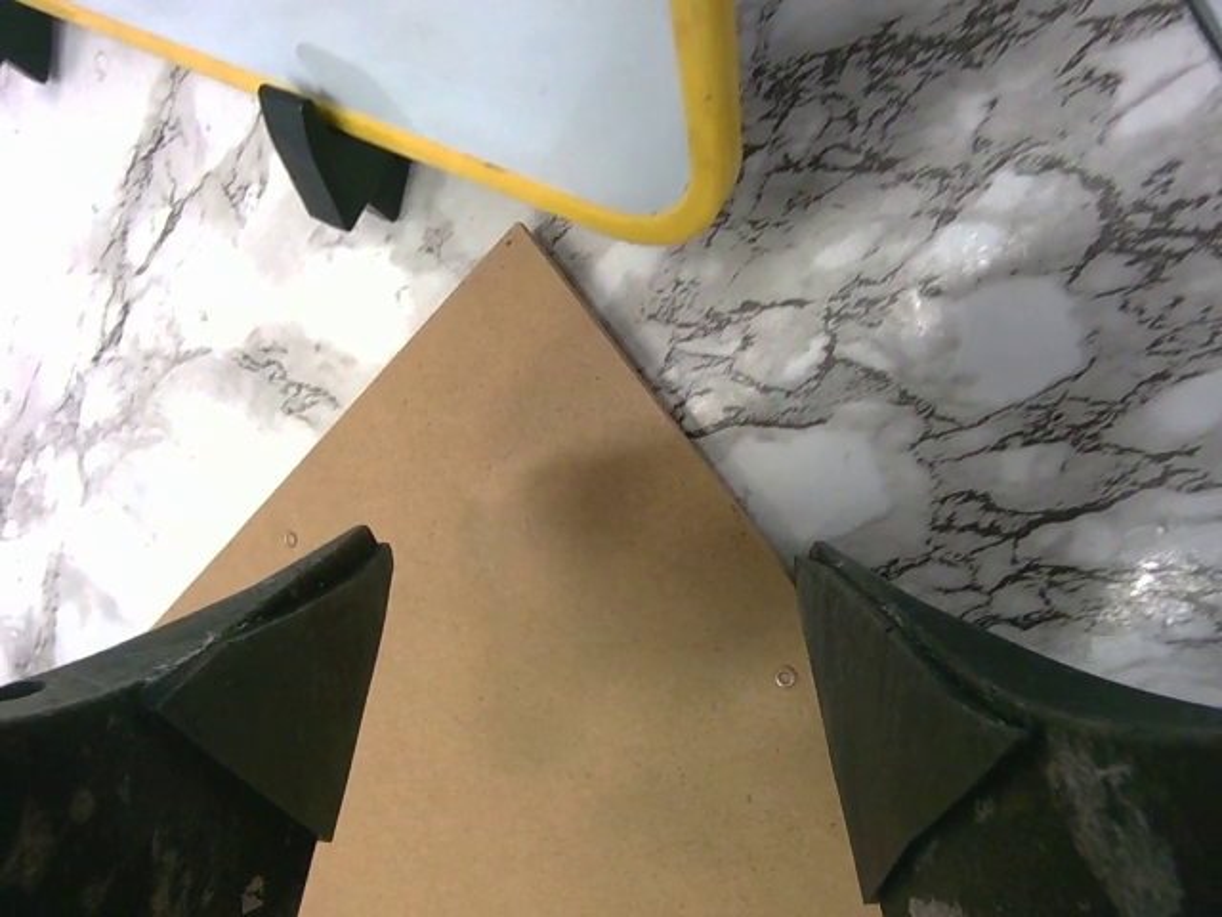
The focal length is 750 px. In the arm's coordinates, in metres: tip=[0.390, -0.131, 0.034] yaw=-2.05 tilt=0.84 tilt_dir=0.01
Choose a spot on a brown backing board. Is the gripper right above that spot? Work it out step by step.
Brown backing board: at (583, 746)
Going straight down, the gripper lands at: (640, 536)
Error right in the picture ≈ -0.017 m
Error up in the picture ≈ -0.056 m
Picture right, in the arm's axes = (cos(yaw), sin(yaw)) = (cos(-2.05), sin(-2.05)) = (-0.461, -0.887)
Picture up, in the arm's axes = (-sin(yaw), cos(yaw)) = (0.887, -0.461)
Move = error right × picture right + error up × picture up = -0.017 × (-0.461, -0.887) + (-0.056) × (0.887, -0.461) = (-0.042, 0.041) m
Goal = tip + move = (0.390, -0.131) + (-0.042, 0.041) = (0.348, -0.090) m
Distance to move = √((-0.042)² + 0.041²) = 0.059 m
Lined up (within 0.02 m)? 0.059 ≥ 0.02, so no
